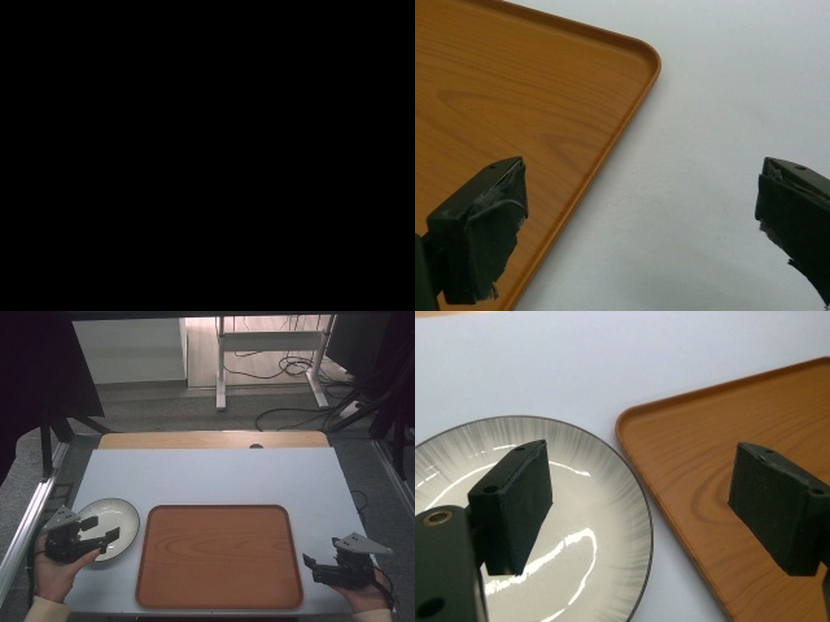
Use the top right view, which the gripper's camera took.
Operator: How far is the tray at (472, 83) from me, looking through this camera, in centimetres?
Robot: About 22.8 cm.
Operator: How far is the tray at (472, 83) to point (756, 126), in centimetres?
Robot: About 22.8 cm.
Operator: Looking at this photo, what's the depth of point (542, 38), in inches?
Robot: About 10.3 in.
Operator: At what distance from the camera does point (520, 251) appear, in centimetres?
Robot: About 15.6 cm.
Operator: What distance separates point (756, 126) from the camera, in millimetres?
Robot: About 214 mm.
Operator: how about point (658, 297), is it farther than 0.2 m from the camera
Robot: Nope.
